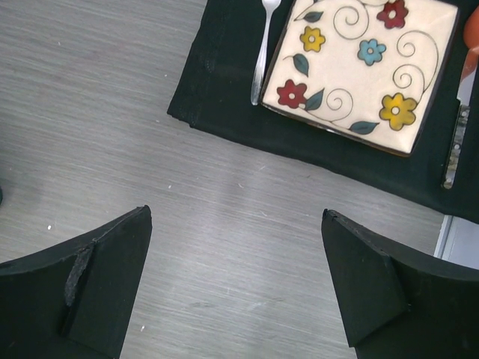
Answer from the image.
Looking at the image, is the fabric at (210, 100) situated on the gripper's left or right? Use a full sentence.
To reach the fabric at (210, 100), the hand has to go left.
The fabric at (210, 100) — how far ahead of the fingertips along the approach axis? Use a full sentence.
Depth-wise, along the approach, the fabric at (210, 100) lies in front of the fingers by 248 mm.
